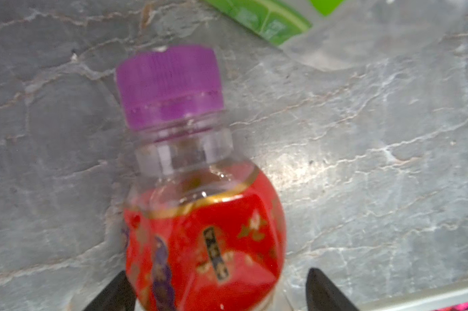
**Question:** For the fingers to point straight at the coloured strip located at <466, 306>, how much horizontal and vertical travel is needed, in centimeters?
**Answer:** right 17.2, down 6.8

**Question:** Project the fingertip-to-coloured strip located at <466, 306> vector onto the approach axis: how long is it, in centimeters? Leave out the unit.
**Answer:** 3.1

